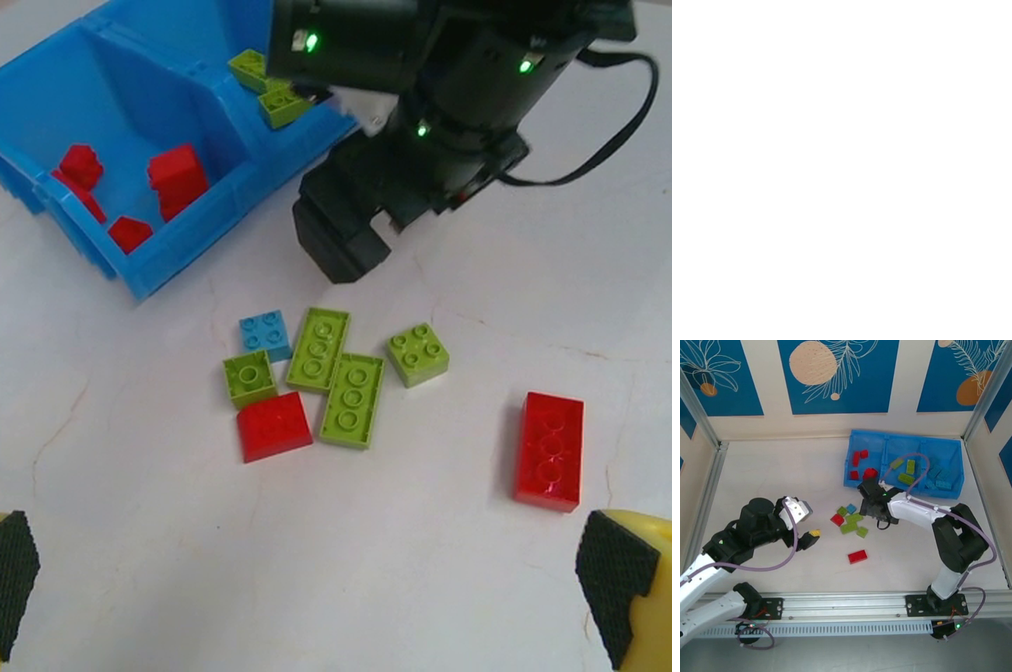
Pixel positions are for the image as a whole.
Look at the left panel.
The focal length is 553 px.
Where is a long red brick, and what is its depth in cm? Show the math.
Location: (547, 448)
Opposite edges: (546, 508), (551, 394)
Size in the image = √((551 - 546)² + (508 - 394)²) = 114 px
Real size ≈ 6.6 cm
Distance from the camera = focal length · real size / size in the image = 553 · 6.6 / 114 = 32.0 cm
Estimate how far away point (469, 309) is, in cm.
39.8
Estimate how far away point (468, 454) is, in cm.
34.2
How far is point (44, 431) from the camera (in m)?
0.401
